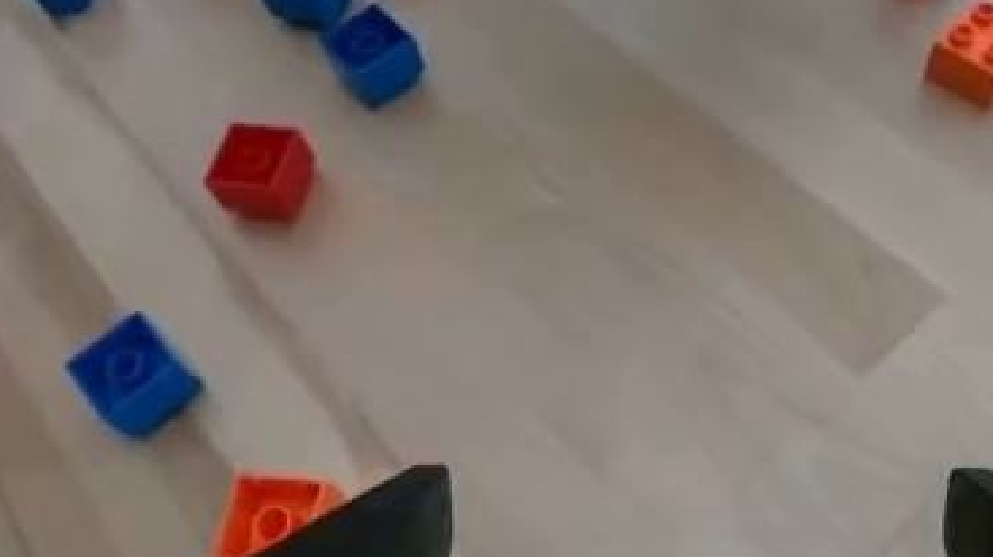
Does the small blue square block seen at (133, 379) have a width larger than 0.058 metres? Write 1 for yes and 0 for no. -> 0
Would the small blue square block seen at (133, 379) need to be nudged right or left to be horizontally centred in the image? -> Right.
